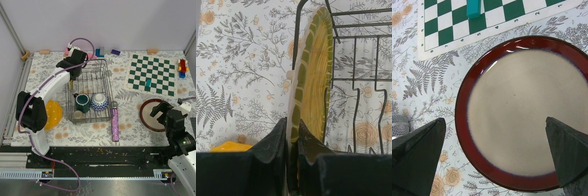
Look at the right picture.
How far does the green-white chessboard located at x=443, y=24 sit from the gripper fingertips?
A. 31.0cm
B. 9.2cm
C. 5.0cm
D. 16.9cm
A

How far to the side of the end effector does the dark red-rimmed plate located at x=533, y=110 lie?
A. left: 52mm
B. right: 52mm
B

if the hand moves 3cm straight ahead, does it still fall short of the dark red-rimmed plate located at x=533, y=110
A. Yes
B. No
A

